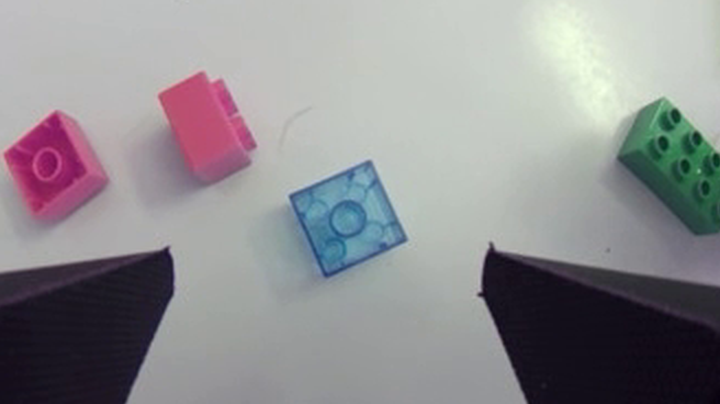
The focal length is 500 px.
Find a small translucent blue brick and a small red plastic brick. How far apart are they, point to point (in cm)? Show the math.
Small translucent blue brick: pixel (343, 211), depth ≈ 17.0 cm
Small red plastic brick: pixel (198, 104), depth ≈ 16.8 cm
Gap across the image ≈ 6.2 cm
Depth gap = 17.0 − 16.8 = 0.2 cm
Total distance = √(gap across the image² + depth gap²) = √(6.2² + 0.2²) = 6.2 cm
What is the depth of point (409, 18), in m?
0.211
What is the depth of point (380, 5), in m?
0.212
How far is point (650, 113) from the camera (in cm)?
18.9
